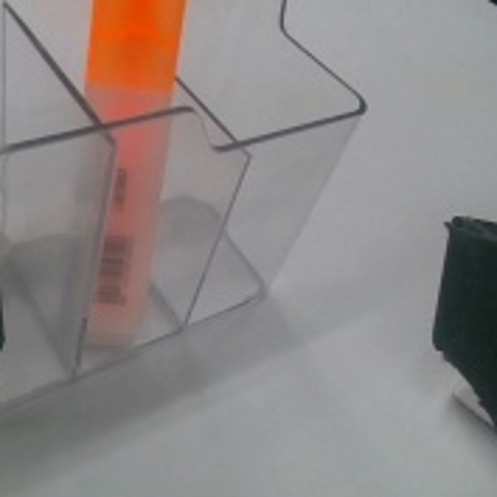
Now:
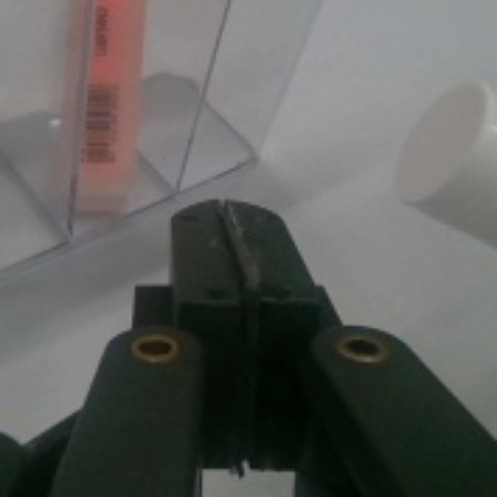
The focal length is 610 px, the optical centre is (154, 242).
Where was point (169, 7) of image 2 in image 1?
[184, 187]
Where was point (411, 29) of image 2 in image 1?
[431, 156]
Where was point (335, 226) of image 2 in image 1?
[338, 369]
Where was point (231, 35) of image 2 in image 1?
[244, 201]
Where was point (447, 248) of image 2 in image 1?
[450, 400]
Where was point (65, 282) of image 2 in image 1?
[69, 415]
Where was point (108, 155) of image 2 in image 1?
[119, 298]
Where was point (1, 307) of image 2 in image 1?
[4, 438]
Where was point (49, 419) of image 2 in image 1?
out of view
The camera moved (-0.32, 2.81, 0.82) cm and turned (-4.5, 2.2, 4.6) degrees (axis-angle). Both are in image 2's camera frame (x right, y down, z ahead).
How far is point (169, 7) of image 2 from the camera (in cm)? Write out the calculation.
In image 1: (184, 187)
Lens distortion: small
Without the rotation = (184, 187) rotated by (4.5, -2.2, -4.6) degrees = (154, 137)
Shift in y = 137 - 7 = 130 px
Pixels from centre = 137 - 242 = -105 px
Depth = (focal length * move down - pixels from centre * move ahead) / shift = (610 * 2.81 - (-105) * 0.82) / 130 = (1714.1 - (-86.1)) / 130 = 1800.2 / 130 = 13.8 cm
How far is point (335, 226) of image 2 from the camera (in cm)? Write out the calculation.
In image 1: (338, 369)
Lens distortion: small
Without the rotation = (338, 369) rotated by (4.5, -2.2, -4.6) degrees = (318, 305)
Shift in y = 305 - 226 = 79 px
Pixels from centre = 305 - 242 = 63 px
Depth = (focal length * move down - pixels from centre * move ahead) / shift = (610 * 2.81 - 63 * 0.82) / 79 = (1714.1 - 51.66) / 79 = 1662.44 / 79 = 21.0 cm
